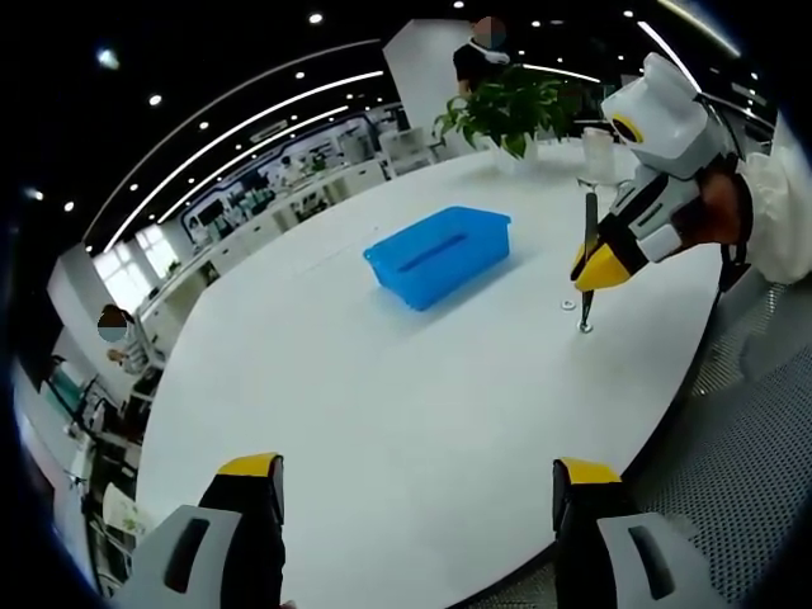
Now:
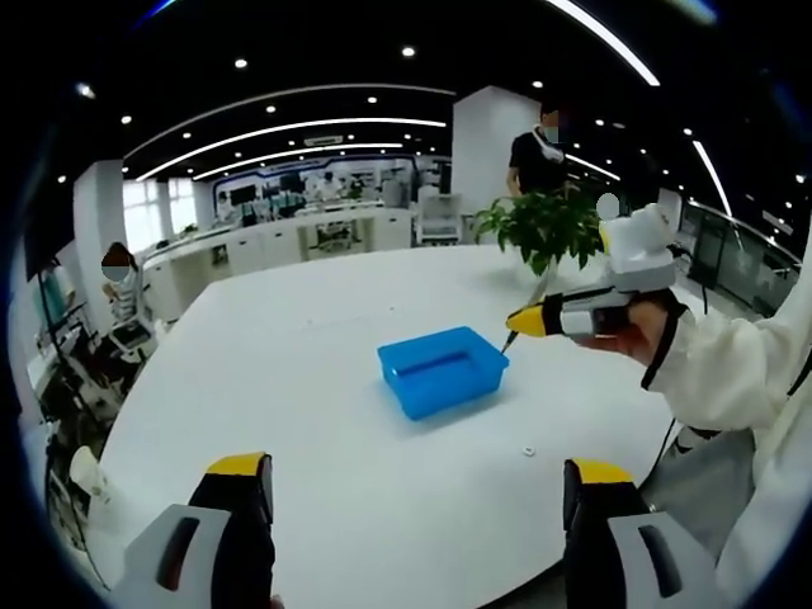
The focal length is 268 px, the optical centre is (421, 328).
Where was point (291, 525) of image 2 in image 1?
[308, 475]
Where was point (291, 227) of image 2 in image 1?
[266, 217]
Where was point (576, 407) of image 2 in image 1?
hidden
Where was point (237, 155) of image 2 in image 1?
[191, 181]
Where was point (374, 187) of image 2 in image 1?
[336, 154]
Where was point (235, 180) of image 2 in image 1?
[198, 204]
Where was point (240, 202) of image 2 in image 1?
[211, 220]
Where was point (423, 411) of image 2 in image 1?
[430, 298]
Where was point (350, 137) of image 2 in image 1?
[294, 118]
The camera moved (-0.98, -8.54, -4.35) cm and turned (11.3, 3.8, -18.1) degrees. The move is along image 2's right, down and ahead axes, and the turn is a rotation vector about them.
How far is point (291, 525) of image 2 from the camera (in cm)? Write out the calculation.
Match in image 1: (308, 475)
Lens distortion: too large to triangulate
Estimated depth: about 19.7 cm
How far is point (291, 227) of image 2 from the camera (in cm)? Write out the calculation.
Match in image 1: (266, 217)
Lens distortion: too large to triangulate
Estimated depth: about 220.3 cm
